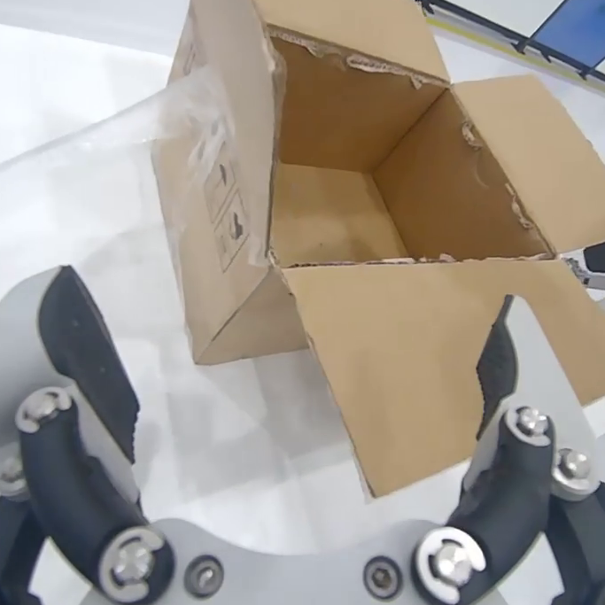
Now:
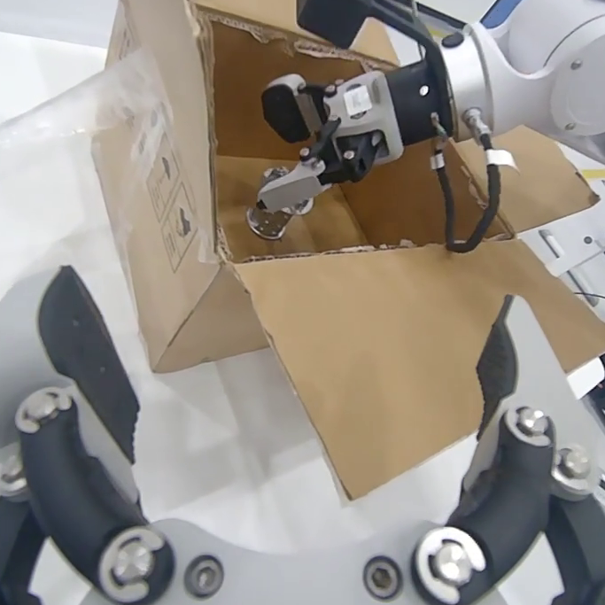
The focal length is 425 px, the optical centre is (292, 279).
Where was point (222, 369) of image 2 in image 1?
[259, 367]
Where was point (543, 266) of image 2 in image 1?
[582, 286]
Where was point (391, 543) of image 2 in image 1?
on the gripper
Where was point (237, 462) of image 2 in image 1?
[268, 458]
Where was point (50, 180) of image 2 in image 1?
[112, 179]
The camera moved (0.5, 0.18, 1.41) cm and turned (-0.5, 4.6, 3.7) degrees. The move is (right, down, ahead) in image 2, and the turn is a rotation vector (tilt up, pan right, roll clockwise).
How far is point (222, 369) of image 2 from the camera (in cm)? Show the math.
Match in image 1: (259, 367)
Lens distortion: small
Corrected for the turn = (259, 367) rotated by (0.5, -4.6, -3.7) degrees = (230, 367)
Shift in x = 230 − 222 = 8 px, too small to triangulate
Estimated depth ≈ 35.7 cm
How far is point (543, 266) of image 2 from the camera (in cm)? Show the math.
Match in image 1: (582, 286)
Lens distortion: too large to triangulate
Estimated depth ≈ 36.8 cm
